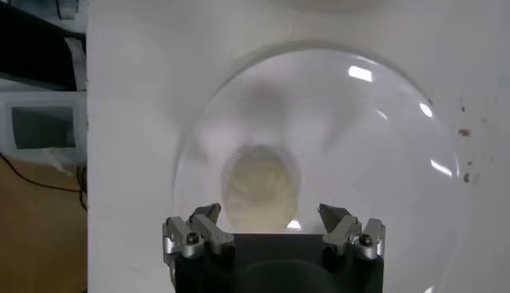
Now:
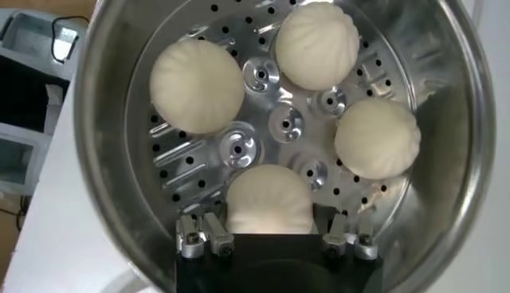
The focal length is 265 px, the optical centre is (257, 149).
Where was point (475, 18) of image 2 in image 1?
out of view
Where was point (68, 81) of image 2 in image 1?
[83, 34]
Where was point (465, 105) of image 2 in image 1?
out of view
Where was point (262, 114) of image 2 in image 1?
out of view
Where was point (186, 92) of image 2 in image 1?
out of view
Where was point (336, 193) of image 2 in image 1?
out of view
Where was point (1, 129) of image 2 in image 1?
[38, 97]
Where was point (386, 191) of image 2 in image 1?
out of view
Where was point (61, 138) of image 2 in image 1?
out of view
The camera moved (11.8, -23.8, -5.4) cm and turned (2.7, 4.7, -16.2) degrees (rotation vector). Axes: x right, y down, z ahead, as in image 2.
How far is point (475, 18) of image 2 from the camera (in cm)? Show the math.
Match in image 1: out of view, so can't triangulate
Estimated depth ~ 46.4 cm
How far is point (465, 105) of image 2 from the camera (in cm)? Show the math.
Match in image 1: out of view, so can't triangulate
Estimated depth ~ 20.1 cm
